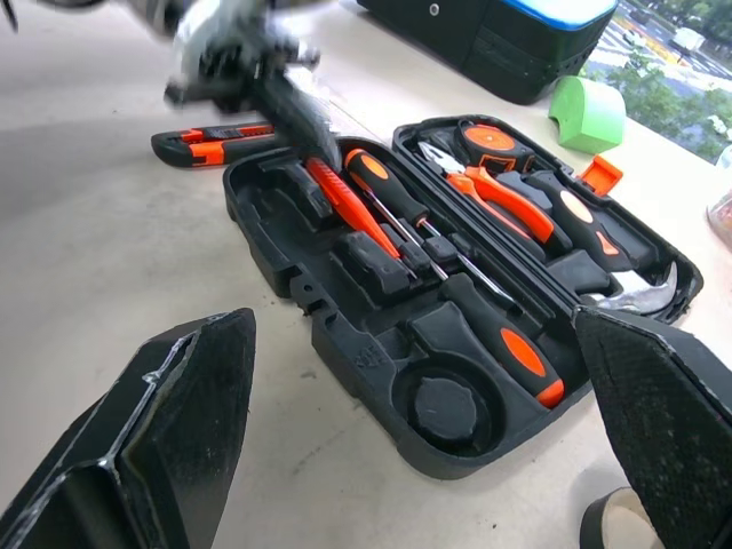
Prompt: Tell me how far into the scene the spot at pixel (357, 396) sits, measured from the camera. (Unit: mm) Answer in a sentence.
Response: The camera is separated from the spot at pixel (357, 396) by 231 mm.

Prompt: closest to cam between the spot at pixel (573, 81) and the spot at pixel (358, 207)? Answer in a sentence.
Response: Between the spot at pixel (573, 81) and the spot at pixel (358, 207), the one more in the foreground is the spot at pixel (358, 207).

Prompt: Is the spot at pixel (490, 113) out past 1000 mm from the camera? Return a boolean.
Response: False

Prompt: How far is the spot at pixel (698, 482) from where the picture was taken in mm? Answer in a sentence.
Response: Along the camera's viewing axis, the spot at pixel (698, 482) is 63 mm out.

